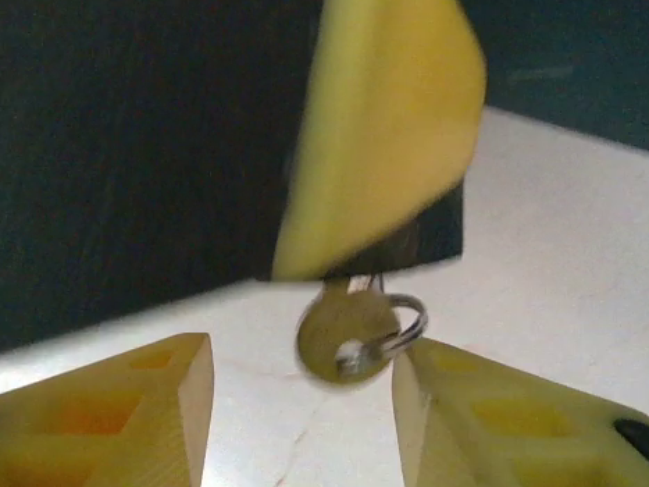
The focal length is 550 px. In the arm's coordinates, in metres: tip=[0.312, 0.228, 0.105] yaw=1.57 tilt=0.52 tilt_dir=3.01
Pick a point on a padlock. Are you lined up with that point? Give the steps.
Padlock: at (395, 89)
Going straight down, the gripper lands at: (283, 281)
Gap right in the image ≈ 0.004 m
Gap up in the image ≈ 0.038 m
Image right, in the arm's axes = (cos(yaw), sin(yaw)) = (cos(1.57), sin(1.57)) = (0.001, 1.000)
Image up, in the arm's axes = (-sin(yaw), cos(yaw)) = (-1.000, 0.001)
Move = gap right * image right + gap up * image up = 0.004 * (0.001, 1.000) + 0.038 * (-1.000, 0.001) = (-0.038, 0.004) m
Goal = tip + move = (0.312, 0.228) + (-0.038, 0.004) = (0.274, 0.232) m
Length of the move = sqrt((-0.038)^2 + 0.004^2) = 0.038 m
Lined up (within 0.02 m)? 0.038 >= 0.02, so no
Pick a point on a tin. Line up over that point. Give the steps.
Tin: at (64, 68)
Going straight down, the gripper lands at: (283, 281)
Gap right in the image ≈ -0.021 m
Gap up in the image ≈ 0.037 m
Image right, in the arm's axes = (cos(yaw), sin(yaw)) = (cos(1.57), sin(1.57)) = (0.001, 1.000)
Image up, in the arm's axes = (-sin(yaw), cos(yaw)) = (-1.000, 0.001)
Move = gap right * image right + gap up * image up = -0.021 * (0.001, 1.000) + 0.037 * (-1.000, 0.001) = (-0.037, -0.021) m
Goal = tip + move = (0.312, 0.228) + (-0.037, -0.021) = (0.275, 0.207) m
Length of the move = sqrt((-0.037)^2 + (-0.021)^2) = 0.043 m
Lined up before the move (within 0.02 m)? 0.043 >= 0.02, so no
